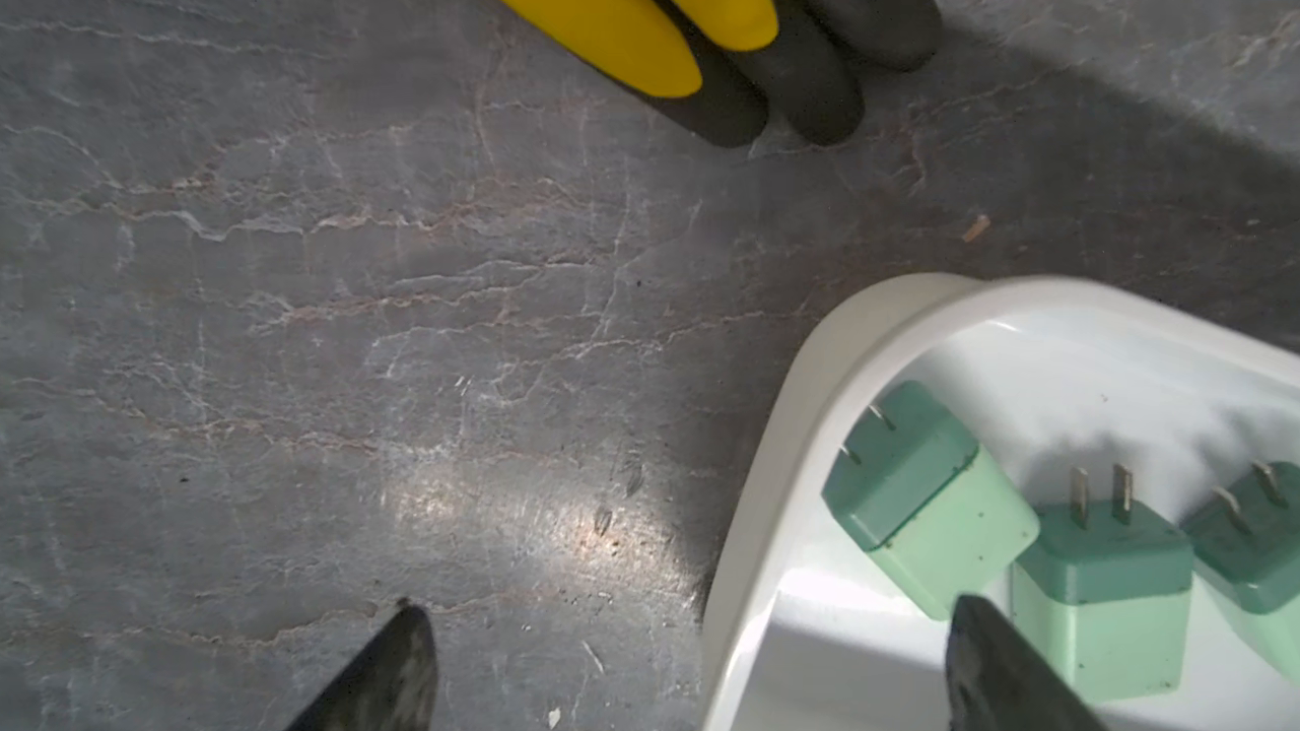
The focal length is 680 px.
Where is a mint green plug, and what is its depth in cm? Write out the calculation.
Location: (919, 495)
Opposite edges: (868, 554), (980, 447)
Span in pixels = sqrt((980 - 868)**2 + (554 - 447)**2) = 155 px
Actual span ~ 3.9 cm
Distance from the camera = focal length * actual span / span in pixels = 680 * 3.9 / 155 = 17.1 cm
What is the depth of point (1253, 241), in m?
0.201
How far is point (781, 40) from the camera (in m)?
0.155
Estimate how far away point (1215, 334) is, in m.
0.132
